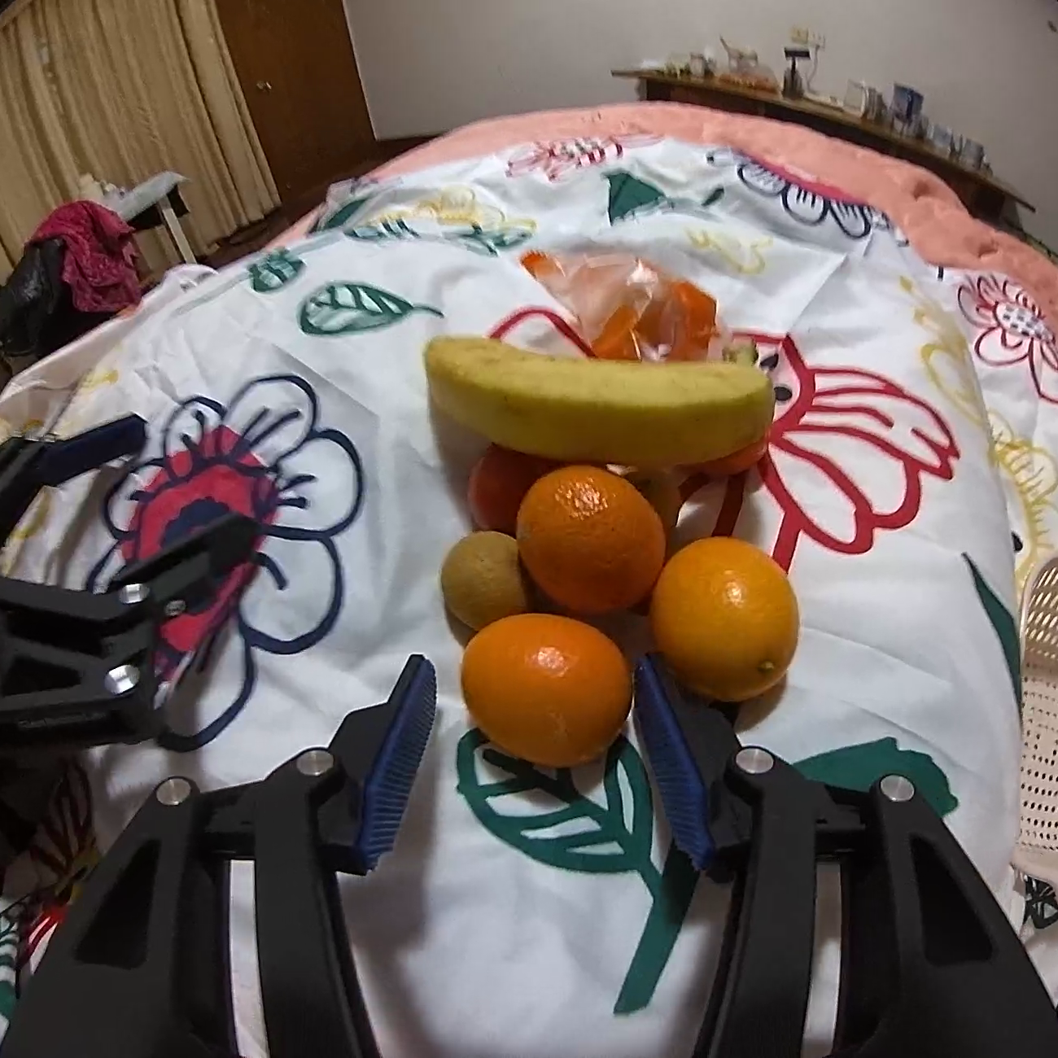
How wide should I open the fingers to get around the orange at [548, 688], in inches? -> Roughly 1.7 inches.
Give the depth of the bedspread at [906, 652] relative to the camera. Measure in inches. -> Maybe 4.3 inches.
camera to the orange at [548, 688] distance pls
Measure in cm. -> The orange at [548, 688] sits about 10.9 centimetres away.
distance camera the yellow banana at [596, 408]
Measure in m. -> The yellow banana at [596, 408] sits about 0.122 metres away.
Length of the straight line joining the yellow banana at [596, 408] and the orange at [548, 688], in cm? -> Around 6.8 centimetres, point to point.
